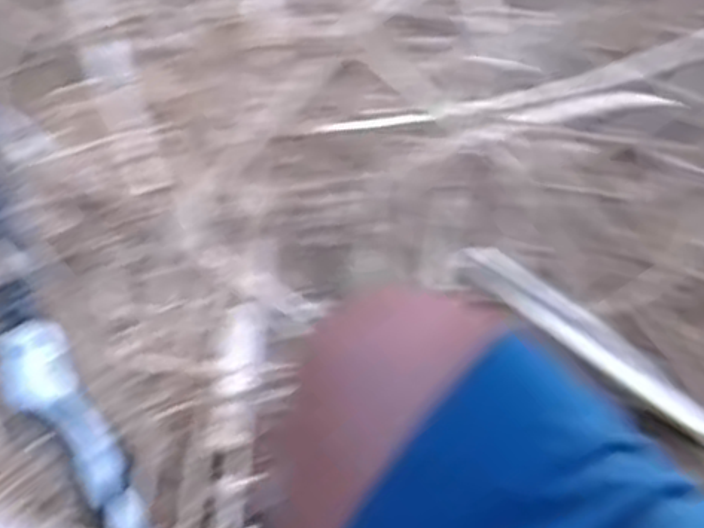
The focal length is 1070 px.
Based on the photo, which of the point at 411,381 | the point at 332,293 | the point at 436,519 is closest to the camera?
the point at 436,519

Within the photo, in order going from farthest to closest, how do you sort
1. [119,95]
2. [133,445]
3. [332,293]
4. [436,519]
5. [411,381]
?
[119,95] > [332,293] > [133,445] > [411,381] > [436,519]

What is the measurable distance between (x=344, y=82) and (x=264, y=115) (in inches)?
3.71

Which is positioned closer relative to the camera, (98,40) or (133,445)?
(133,445)

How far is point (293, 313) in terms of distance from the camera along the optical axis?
1046 mm

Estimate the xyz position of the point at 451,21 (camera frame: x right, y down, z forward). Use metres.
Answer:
(0.118, -0.286, 1.255)

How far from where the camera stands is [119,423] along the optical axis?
37.22 inches

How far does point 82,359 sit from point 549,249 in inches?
18.77

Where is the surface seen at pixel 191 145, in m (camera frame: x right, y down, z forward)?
(-0.166, -0.123, 1.103)

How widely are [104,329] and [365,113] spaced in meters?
0.35

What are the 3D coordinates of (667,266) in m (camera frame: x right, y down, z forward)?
(0.329, 0.003, 1.118)

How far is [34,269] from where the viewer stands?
39.80 inches

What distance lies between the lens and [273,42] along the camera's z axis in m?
1.21

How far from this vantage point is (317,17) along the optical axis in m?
1.24

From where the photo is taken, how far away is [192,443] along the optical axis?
944 mm

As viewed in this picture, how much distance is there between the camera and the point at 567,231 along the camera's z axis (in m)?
1.11

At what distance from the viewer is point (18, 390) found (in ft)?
3.13

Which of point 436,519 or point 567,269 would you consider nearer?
point 436,519

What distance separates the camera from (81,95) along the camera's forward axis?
115.5cm

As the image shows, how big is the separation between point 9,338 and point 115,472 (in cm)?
16.8

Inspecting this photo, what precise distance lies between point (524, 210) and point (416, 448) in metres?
0.67

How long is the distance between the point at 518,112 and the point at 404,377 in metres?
0.69

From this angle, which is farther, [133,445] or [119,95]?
[119,95]
